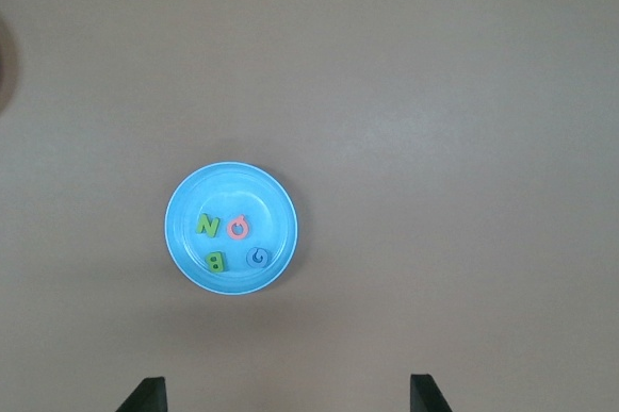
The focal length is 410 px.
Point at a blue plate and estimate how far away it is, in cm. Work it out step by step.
Pixel: (231, 215)
Edges: (165, 228), (297, 228)
Span in pixels = 297 − 165 = 132 px
Physical span ≈ 19.8 cm
Depth = focal length × physical span / span in pixels = 410 × 19.8 / 132 = 61.5 cm
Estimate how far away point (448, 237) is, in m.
0.626
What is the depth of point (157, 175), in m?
0.630
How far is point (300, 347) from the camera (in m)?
0.652
